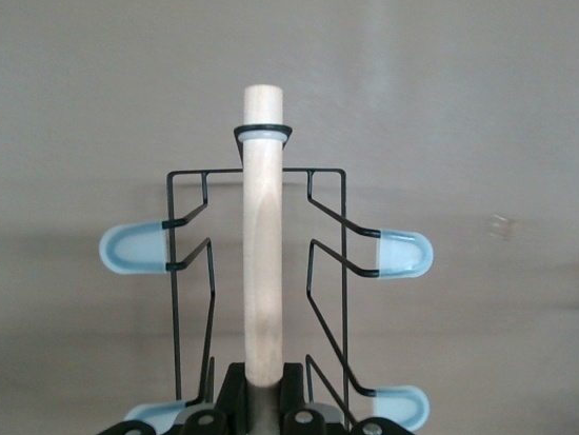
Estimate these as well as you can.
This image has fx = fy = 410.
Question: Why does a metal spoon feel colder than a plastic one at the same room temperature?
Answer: Metal conducts heat away from your hand faster than plastic does.

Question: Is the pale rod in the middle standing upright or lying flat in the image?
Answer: It appears upright in the image.

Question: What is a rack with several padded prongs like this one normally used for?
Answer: It is normally used for holding or hanging items such as cups or bottles.

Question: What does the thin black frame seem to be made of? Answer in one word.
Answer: Metal

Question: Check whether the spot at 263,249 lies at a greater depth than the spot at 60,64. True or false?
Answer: False.

